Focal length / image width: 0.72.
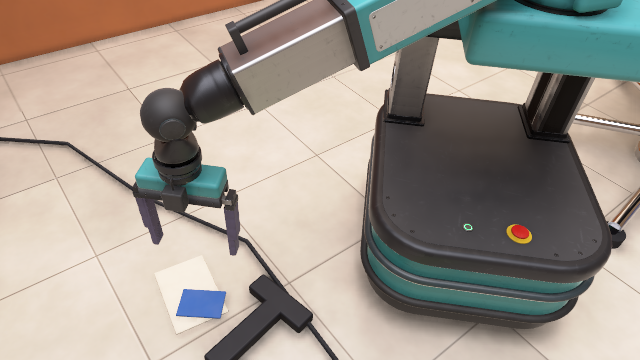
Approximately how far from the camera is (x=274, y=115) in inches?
63.56

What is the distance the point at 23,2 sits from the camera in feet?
5.582

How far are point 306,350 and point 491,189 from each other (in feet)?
1.715

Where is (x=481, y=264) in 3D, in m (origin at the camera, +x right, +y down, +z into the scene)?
(0.299, 0.156, 0.863)

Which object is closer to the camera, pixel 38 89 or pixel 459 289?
pixel 459 289

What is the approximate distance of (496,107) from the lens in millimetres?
1224

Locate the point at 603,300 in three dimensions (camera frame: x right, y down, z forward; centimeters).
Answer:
(68.2, 29.0, 112.3)

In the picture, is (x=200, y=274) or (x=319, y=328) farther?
(x=200, y=274)

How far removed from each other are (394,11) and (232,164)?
35.80 inches

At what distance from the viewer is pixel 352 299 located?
3.587 ft

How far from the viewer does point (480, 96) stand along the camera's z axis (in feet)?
5.786

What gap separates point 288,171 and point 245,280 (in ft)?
1.320

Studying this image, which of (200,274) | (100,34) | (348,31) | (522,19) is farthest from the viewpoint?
(100,34)

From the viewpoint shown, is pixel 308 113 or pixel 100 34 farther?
pixel 100 34

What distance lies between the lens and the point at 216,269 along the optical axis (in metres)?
1.138

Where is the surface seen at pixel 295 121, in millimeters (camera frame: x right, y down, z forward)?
(-84, -200, 1594)

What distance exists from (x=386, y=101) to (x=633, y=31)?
23.74 inches

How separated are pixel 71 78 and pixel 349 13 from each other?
4.924 ft

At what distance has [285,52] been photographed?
1.952 ft

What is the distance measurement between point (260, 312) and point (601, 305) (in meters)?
0.806

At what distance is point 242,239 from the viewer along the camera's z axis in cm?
119.0

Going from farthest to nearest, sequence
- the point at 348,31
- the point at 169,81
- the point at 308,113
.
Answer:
1. the point at 169,81
2. the point at 308,113
3. the point at 348,31

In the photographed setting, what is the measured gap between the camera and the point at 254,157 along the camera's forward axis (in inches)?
57.00
